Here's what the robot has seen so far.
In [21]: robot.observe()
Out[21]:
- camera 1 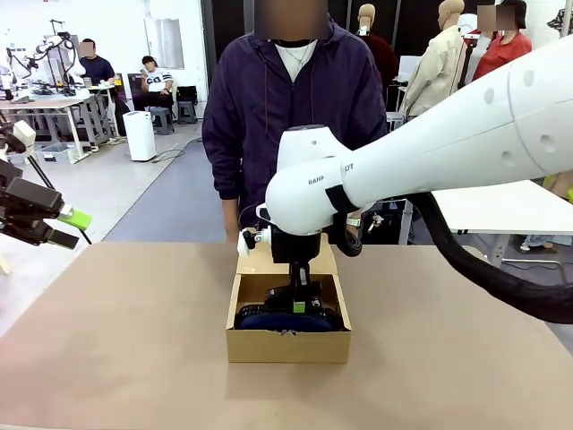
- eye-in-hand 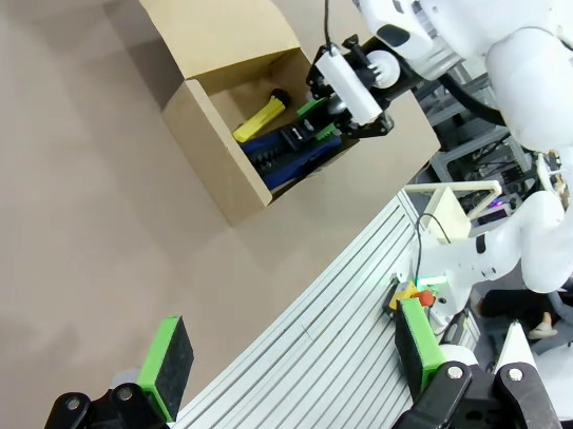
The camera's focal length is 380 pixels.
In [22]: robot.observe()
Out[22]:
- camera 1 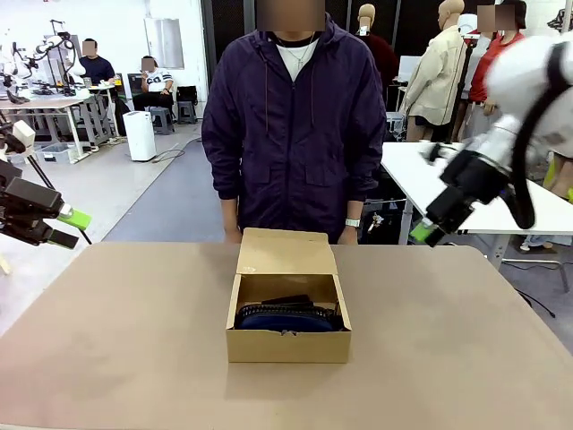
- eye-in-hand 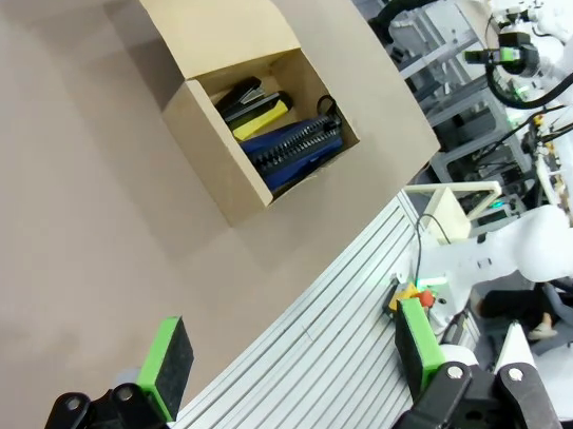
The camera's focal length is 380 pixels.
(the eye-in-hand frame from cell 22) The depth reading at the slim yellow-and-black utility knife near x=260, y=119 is 582 mm.
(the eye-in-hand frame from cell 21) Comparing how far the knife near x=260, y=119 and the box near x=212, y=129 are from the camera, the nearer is the box.
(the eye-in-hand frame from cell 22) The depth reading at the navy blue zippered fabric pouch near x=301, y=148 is 494 mm.
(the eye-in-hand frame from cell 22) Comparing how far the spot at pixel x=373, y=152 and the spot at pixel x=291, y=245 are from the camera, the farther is the spot at pixel x=373, y=152.
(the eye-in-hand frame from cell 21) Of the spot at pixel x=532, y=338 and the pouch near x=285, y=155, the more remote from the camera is the spot at pixel x=532, y=338.
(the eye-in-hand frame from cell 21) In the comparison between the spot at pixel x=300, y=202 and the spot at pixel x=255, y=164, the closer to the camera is the spot at pixel x=255, y=164.
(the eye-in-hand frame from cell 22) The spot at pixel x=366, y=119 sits 785 mm from the camera.
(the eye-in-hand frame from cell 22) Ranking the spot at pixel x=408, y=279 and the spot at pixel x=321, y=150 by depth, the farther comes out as the spot at pixel x=408, y=279.
